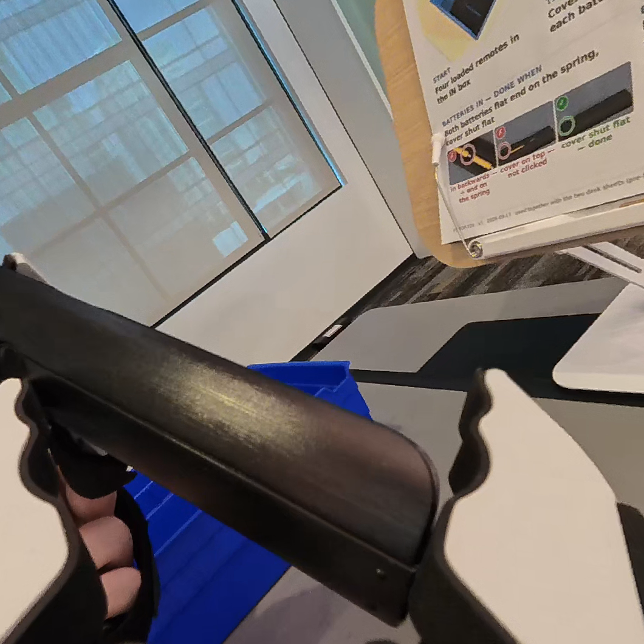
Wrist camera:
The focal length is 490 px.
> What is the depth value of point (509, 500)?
3 in
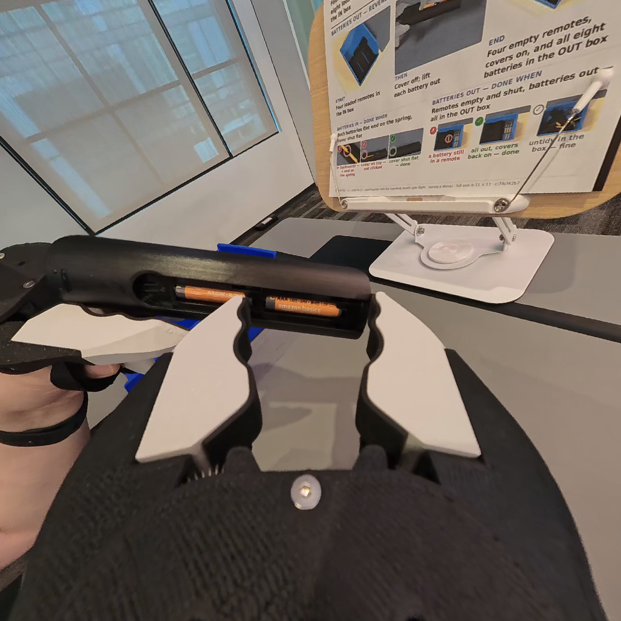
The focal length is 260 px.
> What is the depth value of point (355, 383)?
13 in
